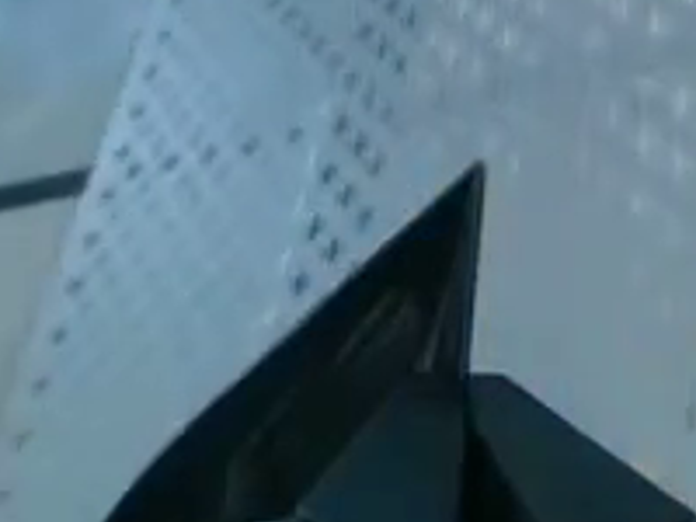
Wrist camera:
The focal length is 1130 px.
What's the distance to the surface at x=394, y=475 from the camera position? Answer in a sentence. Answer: In camera coordinates, the surface at x=394, y=475 has a depth of 8.3 cm.
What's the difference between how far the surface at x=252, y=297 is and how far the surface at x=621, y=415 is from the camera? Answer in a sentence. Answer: The depth of the surface at x=252, y=297 exceeds that of the surface at x=621, y=415 by 7.7 cm.
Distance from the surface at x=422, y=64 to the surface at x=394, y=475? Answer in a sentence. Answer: From the surface at x=394, y=475 to the surface at x=422, y=64 it is 22.3 cm.
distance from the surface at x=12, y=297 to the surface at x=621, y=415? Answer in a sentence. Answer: The real-world distance between the surface at x=12, y=297 and the surface at x=621, y=415 is approximately 204.5 cm.
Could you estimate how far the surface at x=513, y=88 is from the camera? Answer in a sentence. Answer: From the look of it, the surface at x=513, y=88 is 26.9 cm from the camera.
